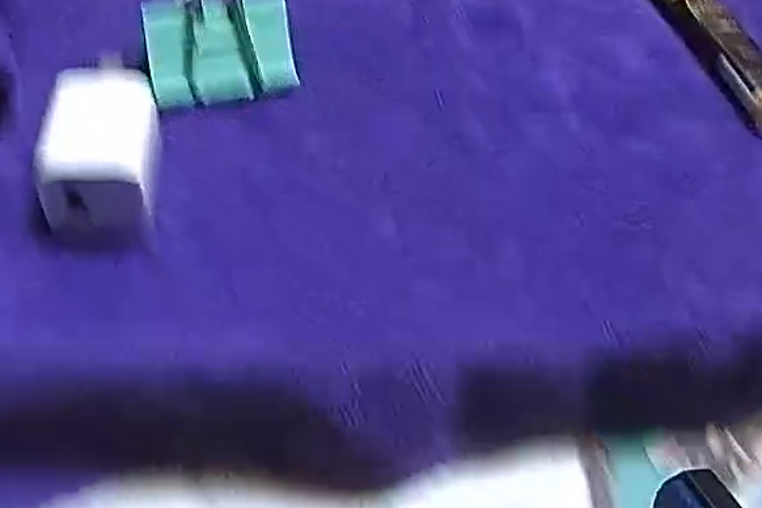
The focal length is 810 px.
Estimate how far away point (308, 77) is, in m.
0.232
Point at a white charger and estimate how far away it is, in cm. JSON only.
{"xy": [97, 163], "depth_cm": 17.8}
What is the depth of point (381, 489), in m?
0.168
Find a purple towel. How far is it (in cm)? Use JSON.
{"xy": [435, 176], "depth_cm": 21.3}
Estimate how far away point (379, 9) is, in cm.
25.2
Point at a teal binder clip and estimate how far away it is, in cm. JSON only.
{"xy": [219, 45], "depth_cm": 22.0}
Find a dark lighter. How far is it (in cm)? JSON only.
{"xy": [723, 51], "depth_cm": 24.2}
